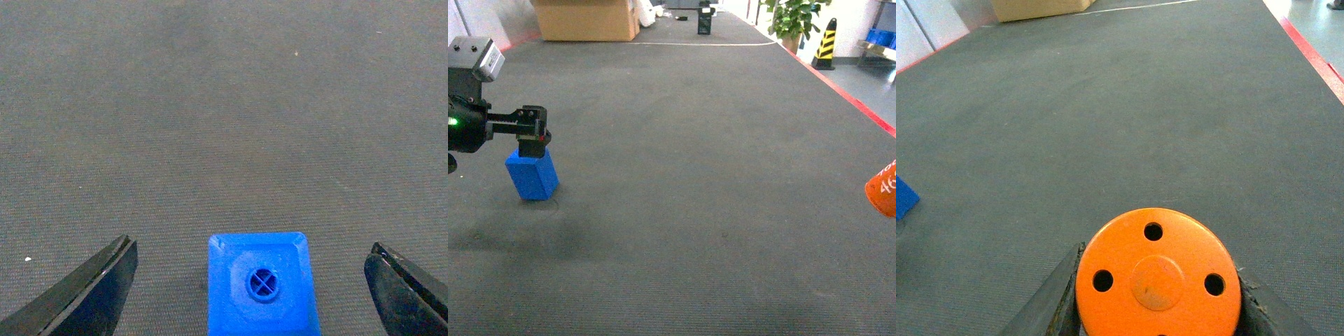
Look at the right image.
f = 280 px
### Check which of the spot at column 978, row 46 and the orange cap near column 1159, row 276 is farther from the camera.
The spot at column 978, row 46, it's more distant.

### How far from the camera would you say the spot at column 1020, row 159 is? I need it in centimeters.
Somewhere near 47.6 cm.

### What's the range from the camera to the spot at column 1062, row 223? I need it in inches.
The camera is 13.9 in from the spot at column 1062, row 223.

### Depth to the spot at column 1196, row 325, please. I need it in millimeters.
About 68 mm from the camera.

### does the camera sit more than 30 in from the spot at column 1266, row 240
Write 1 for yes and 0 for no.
0

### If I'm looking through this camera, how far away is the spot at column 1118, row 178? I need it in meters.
Close to 0.397 m.

